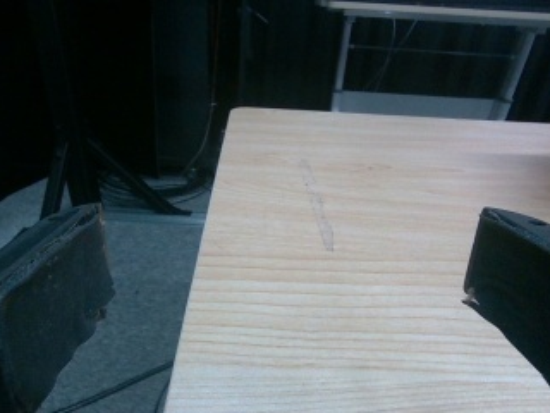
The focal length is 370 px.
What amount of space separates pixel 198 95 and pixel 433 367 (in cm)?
123.0

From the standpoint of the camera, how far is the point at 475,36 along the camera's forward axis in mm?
1384

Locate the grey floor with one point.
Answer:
(138, 284)

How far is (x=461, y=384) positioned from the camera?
0.157m

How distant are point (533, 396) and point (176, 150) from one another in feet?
4.337

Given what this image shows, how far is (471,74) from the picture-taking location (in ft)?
4.720

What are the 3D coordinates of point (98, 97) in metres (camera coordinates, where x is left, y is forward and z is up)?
(0.557, 1.143, 0.345)

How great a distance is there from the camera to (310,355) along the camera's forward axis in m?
0.163

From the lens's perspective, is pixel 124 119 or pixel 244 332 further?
pixel 124 119

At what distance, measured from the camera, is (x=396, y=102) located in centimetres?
138.8

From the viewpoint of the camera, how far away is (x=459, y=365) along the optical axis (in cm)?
16.5

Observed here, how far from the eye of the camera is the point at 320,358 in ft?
0.530

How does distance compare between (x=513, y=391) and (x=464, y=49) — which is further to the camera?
(x=464, y=49)

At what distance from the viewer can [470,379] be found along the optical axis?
0.523ft

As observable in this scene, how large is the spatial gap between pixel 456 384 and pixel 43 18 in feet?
2.819

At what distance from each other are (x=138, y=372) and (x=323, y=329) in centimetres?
62.2

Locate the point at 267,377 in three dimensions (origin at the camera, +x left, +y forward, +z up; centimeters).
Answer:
(0.3, 15.1, -7.0)

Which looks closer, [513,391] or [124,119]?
[513,391]
